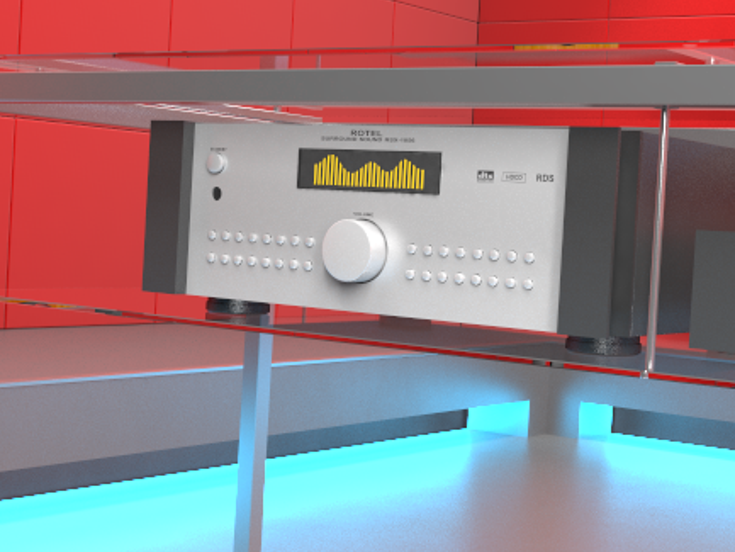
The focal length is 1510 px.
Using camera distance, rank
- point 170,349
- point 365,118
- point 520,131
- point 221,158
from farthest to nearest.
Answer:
point 365,118 → point 170,349 → point 221,158 → point 520,131

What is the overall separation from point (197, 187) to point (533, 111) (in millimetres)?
437

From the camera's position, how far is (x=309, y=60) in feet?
3.77

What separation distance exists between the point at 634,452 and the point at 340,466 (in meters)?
0.87

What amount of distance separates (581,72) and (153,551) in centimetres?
169

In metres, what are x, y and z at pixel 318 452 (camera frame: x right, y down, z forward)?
(-0.12, 0.42, 3.58)

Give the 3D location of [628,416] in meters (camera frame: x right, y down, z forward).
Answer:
(0.73, 0.39, 4.17)

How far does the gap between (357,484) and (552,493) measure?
1.37 feet

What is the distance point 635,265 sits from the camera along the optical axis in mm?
1032

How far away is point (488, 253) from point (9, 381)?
5.48 feet

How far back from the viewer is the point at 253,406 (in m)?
1.83

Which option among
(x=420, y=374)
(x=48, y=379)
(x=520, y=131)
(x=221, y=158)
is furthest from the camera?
(x=420, y=374)

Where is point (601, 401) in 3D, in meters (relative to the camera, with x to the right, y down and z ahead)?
(0.62, 0.33, 4.00)

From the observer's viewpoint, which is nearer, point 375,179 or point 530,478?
point 375,179

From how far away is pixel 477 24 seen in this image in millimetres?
5172

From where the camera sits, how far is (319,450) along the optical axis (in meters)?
3.61

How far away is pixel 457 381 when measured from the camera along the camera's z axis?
3.72 metres

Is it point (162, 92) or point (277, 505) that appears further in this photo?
point (277, 505)

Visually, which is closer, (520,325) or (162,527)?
(520,325)

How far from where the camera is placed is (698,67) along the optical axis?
930 mm

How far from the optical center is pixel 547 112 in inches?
60.7

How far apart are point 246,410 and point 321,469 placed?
1537 millimetres

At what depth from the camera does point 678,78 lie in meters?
0.94
